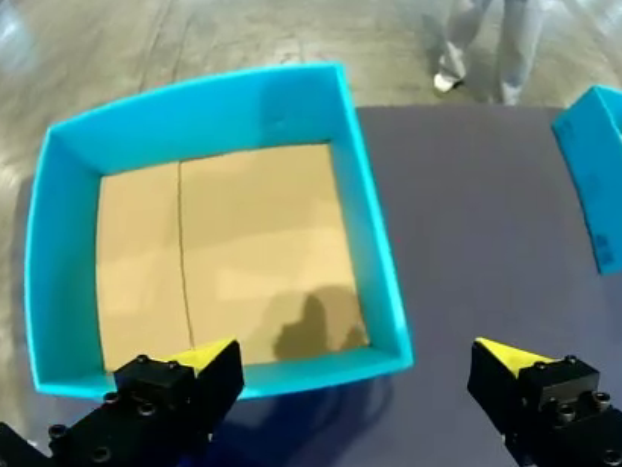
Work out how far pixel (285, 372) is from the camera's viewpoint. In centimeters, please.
Roughly 26.9 centimeters

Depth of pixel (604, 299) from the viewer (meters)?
Roughly 0.363 meters

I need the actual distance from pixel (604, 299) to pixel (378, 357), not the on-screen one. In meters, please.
Roughly 0.442 meters

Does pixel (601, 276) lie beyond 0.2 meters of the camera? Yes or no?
Yes

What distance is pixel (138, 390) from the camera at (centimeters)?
Roughly 7.2 centimeters

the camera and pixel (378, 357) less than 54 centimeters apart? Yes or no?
Yes

